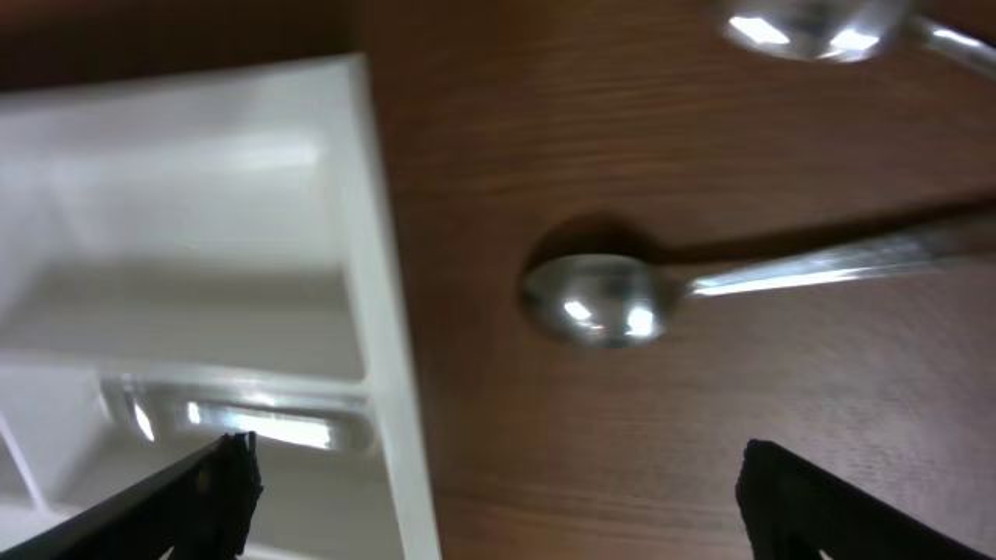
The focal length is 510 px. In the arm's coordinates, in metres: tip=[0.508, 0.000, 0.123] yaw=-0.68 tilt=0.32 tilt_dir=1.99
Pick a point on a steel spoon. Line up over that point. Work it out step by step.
Steel spoon: at (599, 297)
Going straight down, the gripper lands at: (580, 283)
Error right in the image ~ 0.008 m
Error up in the image ~ -0.005 m
Image right, in the arm's axes = (cos(yaw), sin(yaw)) = (cos(-0.68), sin(-0.68)) = (0.778, -0.629)
Image up, in the arm's axes = (-sin(yaw), cos(yaw)) = (0.629, 0.778)
Move = error right * image right + error up * image up = 0.008 * (0.778, -0.629) + (-0.005) * (0.629, 0.778) = (0.003, -0.009) m
Target = tip + move = (0.508, 0.000) + (0.003, -0.009) = (0.511, -0.009) m
Distance to move = sqrt(0.003**2 + (-0.009)**2) = 0.009 m
Already lined up (within 0.02 m)? 0.009 < 0.02, so yes
